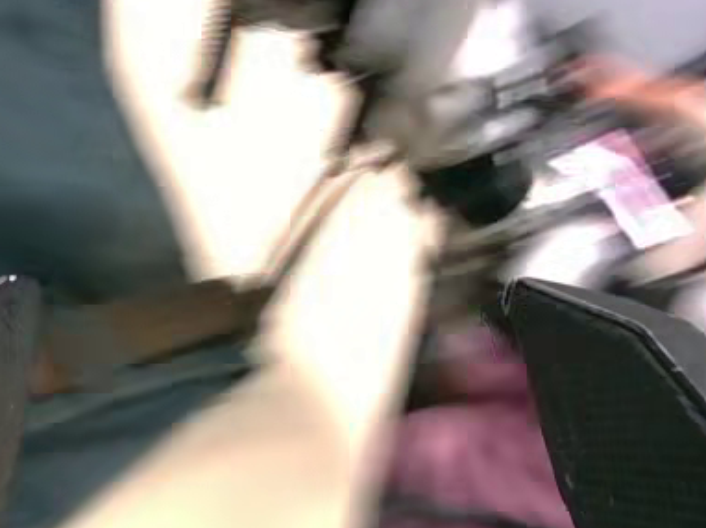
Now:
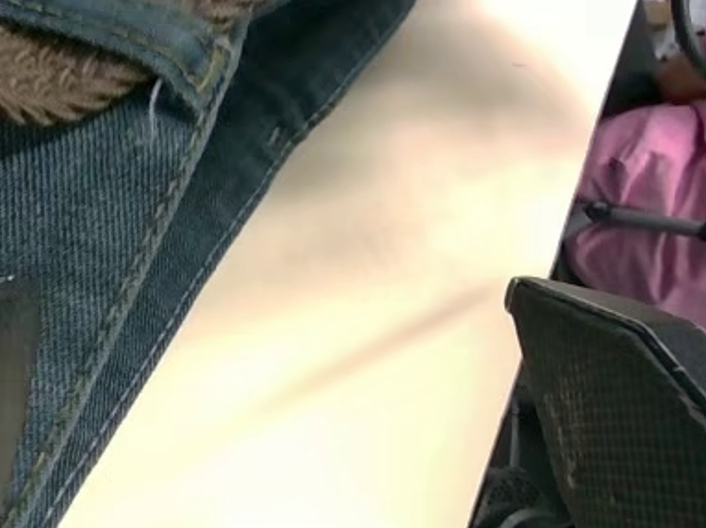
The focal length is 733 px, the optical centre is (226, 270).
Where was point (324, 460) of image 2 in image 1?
out of view
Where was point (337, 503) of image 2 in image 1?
out of view
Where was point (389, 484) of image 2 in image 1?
out of view
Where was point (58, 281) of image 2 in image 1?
out of view
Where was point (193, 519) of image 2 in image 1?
out of view
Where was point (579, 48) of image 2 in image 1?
[349, 388]
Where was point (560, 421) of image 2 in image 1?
on the gripper
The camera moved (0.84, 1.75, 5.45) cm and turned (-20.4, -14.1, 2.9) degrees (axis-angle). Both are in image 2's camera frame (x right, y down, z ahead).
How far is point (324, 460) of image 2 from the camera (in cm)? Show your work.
Same point in image 1: out of view, so can't triangulate
Estimated depth ≈ 19.6 cm
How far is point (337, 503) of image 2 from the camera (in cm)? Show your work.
Same point in image 1: out of view, so can't triangulate
Estimated depth ≈ 19.5 cm
